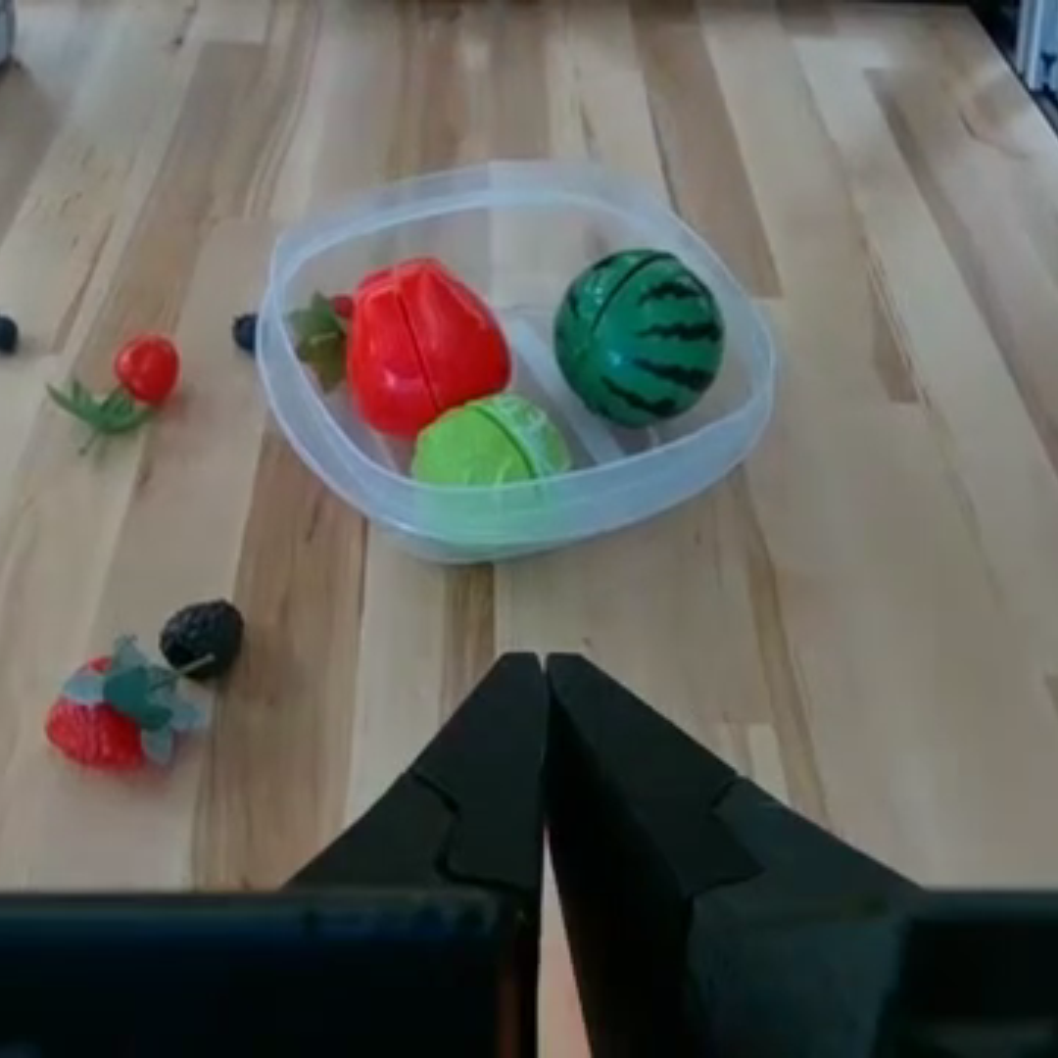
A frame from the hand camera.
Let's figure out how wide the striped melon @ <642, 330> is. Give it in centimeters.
6.0cm.
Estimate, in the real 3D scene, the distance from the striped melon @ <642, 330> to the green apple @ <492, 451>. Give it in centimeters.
6.8cm.
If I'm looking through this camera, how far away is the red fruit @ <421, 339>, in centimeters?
32.6cm.
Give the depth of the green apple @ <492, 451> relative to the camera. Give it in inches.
11.9in.
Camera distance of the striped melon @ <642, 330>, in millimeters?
319mm.
